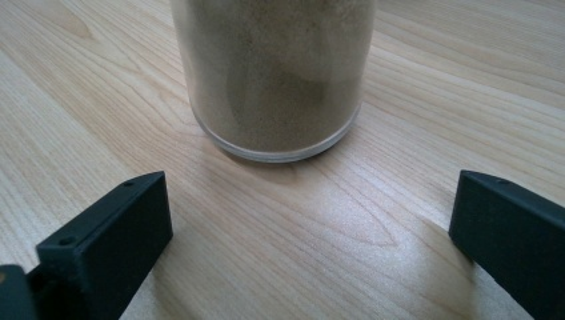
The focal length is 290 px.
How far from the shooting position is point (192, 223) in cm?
13.3

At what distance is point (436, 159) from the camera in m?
0.154

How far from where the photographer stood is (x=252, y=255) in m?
0.124

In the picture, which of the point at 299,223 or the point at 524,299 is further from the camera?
the point at 299,223

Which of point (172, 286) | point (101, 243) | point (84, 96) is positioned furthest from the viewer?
point (84, 96)

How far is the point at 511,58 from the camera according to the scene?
0.206 meters

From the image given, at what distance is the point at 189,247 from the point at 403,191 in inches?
4.09

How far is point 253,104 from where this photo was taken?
119 millimetres

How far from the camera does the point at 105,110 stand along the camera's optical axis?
0.172 metres

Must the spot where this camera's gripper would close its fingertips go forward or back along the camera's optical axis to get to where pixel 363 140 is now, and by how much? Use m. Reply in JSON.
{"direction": "forward", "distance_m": 0.049}

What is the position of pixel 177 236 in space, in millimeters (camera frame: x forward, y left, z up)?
(129, 46, -34)

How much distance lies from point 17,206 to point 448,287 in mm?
196

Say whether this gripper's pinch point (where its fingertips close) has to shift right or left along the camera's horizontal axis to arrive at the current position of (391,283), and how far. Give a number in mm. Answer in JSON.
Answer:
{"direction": "right", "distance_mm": 36}

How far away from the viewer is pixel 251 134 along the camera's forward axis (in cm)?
13.3

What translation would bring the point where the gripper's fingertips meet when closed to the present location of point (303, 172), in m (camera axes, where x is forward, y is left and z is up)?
(0.037, -0.002, 0.000)

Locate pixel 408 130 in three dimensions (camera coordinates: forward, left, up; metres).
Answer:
(0.165, -0.072, 0.017)

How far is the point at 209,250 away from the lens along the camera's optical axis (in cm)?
12.5

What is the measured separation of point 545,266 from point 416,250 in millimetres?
60

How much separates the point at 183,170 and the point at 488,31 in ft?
0.821

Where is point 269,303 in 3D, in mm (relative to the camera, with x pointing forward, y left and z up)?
(113, 5, -56)

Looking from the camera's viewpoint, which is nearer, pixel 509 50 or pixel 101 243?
pixel 101 243

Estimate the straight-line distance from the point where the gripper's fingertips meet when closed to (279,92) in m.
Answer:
0.034

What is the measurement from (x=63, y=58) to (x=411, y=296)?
10.11 inches

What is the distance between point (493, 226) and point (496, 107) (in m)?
0.130

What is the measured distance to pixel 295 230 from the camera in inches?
5.16

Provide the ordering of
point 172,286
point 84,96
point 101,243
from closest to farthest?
point 101,243 → point 172,286 → point 84,96

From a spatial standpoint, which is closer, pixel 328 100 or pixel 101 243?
pixel 101 243
